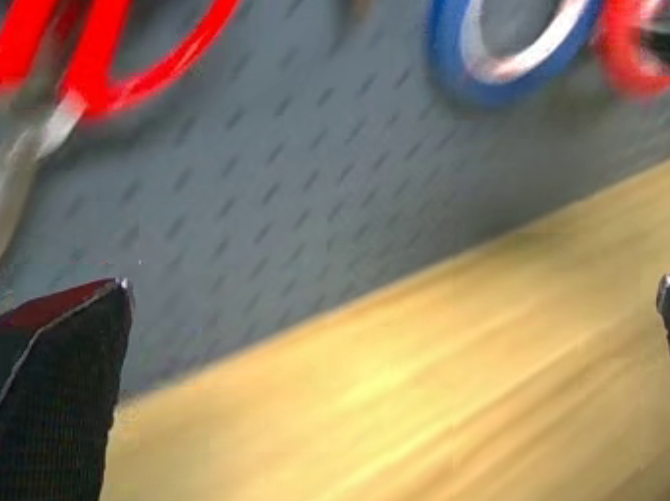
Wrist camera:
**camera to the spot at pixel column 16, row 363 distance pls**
71 millimetres

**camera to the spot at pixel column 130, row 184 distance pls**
323 millimetres

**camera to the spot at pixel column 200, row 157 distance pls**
340 millimetres

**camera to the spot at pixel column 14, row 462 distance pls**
68 millimetres

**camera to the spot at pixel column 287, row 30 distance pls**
320 millimetres

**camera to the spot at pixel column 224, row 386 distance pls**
404 millimetres

